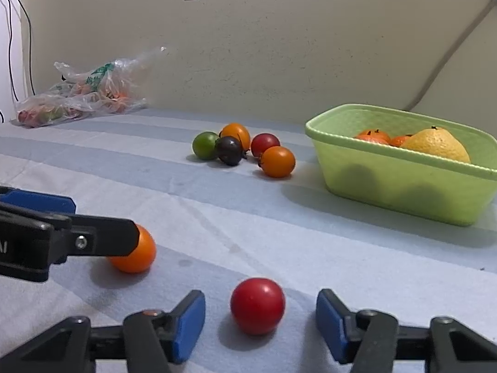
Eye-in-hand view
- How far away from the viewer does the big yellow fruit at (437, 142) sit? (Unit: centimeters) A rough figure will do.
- About 23 cm.
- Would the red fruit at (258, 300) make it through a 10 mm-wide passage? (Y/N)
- N
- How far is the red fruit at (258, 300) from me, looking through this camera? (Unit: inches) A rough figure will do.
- I'd estimate 6 in.
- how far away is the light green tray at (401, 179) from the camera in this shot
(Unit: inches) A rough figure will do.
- The camera is 9 in from the light green tray at (401, 179).
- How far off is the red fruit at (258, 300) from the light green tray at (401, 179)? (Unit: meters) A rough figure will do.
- It's about 0.15 m.
